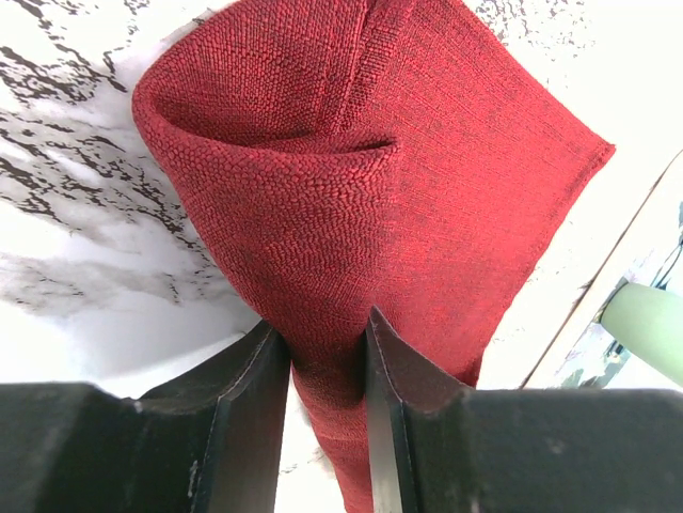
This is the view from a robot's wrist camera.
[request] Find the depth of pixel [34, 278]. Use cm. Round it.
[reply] 10 cm.
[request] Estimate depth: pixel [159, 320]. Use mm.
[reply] 124 mm.
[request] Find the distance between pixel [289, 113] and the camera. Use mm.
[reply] 112 mm.
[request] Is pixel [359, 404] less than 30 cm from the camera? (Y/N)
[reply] Y.
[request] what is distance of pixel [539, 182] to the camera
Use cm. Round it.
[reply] 21 cm.
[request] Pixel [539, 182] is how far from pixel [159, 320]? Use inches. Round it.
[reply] 7 in.
